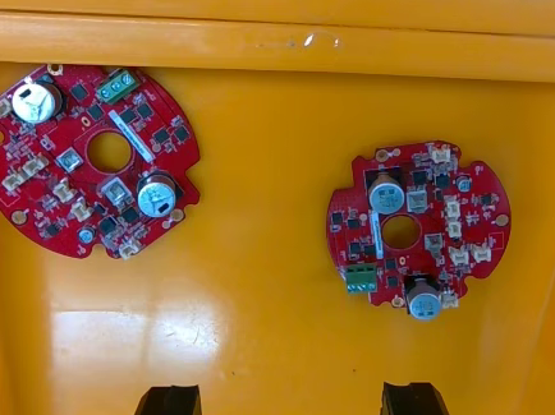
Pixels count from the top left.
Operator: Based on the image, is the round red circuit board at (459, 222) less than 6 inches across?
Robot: Yes.
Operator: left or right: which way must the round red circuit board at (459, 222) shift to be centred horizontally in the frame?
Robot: Left.
